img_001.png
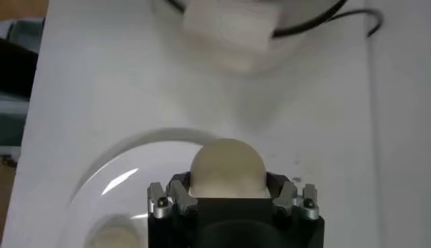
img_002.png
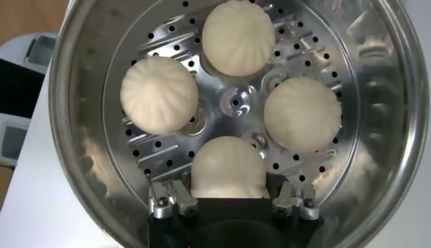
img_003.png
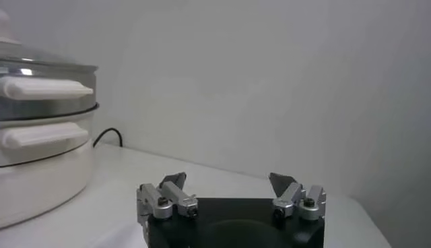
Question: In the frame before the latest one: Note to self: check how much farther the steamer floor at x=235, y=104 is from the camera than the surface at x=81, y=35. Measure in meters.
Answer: About 0.060 m.

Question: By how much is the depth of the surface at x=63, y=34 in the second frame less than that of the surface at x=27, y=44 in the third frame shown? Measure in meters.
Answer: 0.498 m.

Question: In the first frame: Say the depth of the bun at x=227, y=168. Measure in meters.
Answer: About 0.215 m.

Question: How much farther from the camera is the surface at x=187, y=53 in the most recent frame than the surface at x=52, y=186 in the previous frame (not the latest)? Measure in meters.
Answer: 0.173 m.

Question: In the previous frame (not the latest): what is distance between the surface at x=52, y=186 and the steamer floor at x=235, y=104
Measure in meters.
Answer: About 0.347 m.

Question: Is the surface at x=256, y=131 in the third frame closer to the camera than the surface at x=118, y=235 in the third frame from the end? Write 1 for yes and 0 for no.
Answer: 0

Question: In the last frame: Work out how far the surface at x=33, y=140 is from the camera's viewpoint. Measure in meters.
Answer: About 0.252 m.

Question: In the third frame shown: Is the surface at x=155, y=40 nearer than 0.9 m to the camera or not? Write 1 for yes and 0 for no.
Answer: 1

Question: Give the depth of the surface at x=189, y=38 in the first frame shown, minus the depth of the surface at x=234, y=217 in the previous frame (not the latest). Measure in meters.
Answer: 0.272 m.

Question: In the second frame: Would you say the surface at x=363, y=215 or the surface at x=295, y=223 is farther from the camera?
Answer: The surface at x=363, y=215.

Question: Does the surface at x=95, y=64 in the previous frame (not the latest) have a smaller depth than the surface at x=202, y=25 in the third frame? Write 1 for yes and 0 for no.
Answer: 1

